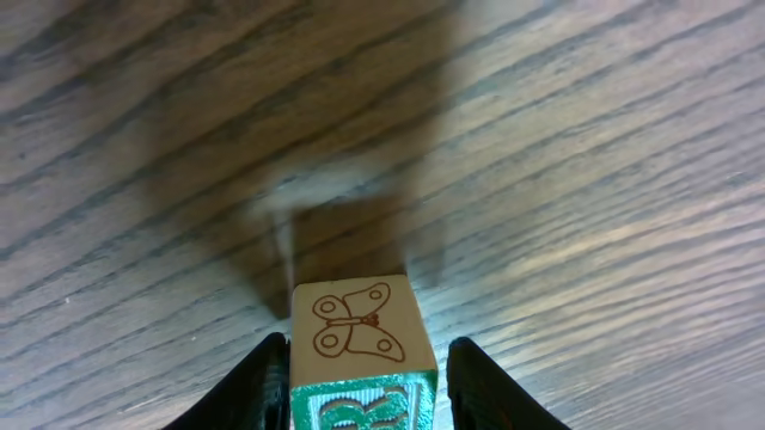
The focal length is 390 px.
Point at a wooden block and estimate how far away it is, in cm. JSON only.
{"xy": [362, 362], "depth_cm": 8.0}
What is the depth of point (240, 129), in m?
0.078
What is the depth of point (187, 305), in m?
0.097
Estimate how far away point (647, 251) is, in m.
0.113
